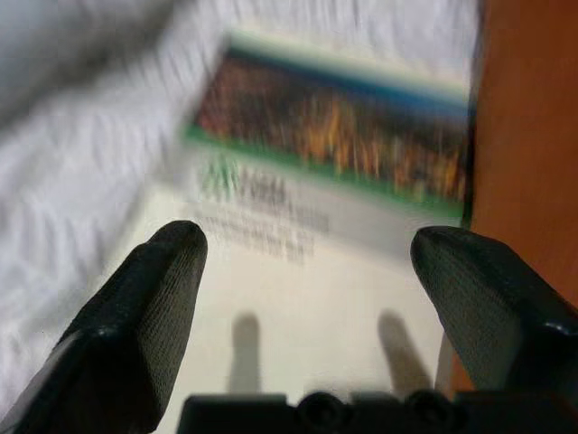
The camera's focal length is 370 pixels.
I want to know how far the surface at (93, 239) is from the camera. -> 23.3 centimetres
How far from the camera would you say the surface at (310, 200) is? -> 23.1 centimetres
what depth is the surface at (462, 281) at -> 7.8 centimetres
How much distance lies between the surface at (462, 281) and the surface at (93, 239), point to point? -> 22.5 centimetres
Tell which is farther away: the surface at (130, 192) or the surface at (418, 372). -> The surface at (130, 192)
